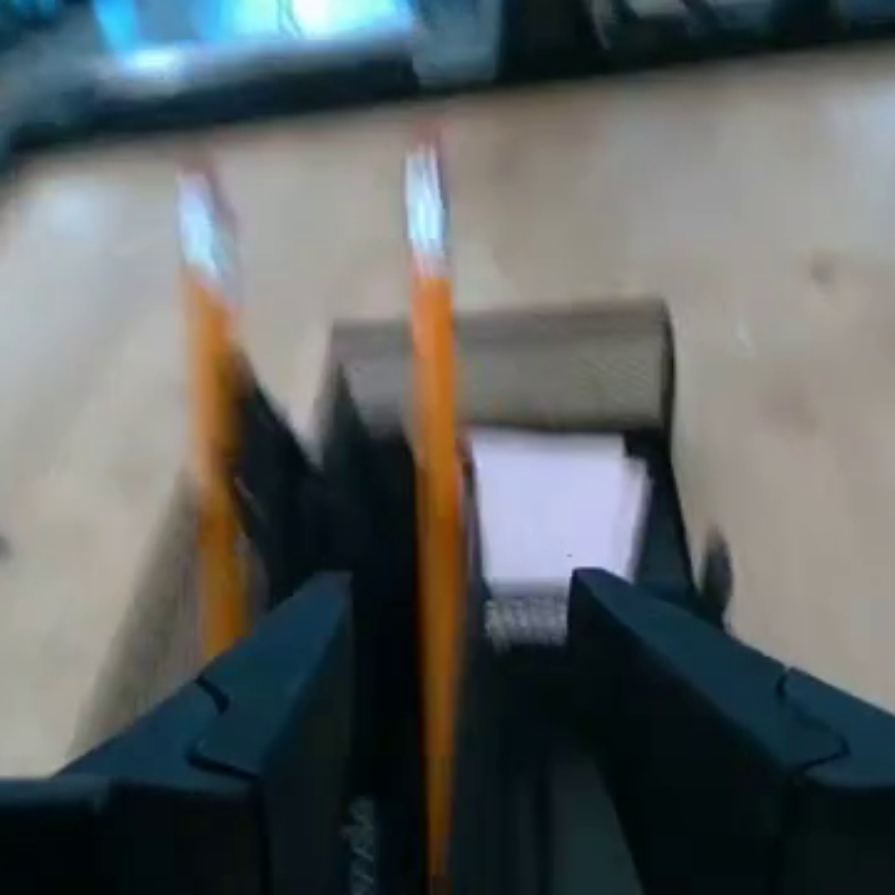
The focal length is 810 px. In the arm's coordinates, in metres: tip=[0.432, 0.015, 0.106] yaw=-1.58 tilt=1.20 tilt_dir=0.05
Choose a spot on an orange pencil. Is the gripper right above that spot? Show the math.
Orange pencil: pixel (448, 662)
Going straight down, the gripper lands at: (470, 716)
Gap right in the picture ~ -0.003 m
Gap up in the picture ~ 0.007 m
Picture right, in the arm's axes = (cos(yaw), sin(yaw)) = (cos(-1.58), sin(-1.58)) = (-0.009, -1.000)
Picture up, in the arm's axes = (-sin(yaw), cos(yaw)) = (1.000, -0.009)
Move = gap right * picture right + gap up * picture up = -0.003 * (-0.009, -1.000) + 0.007 * (1.000, -0.009) = (0.007, 0.003) m
Goal = tip + move = (0.432, 0.015) + (0.007, 0.003) = (0.439, 0.018) m
Distance to move = sqrt(0.007**2 + 0.003**2) = 0.008 m
Lined up (within 0.02 m)? 0.008 < 0.02, so yes
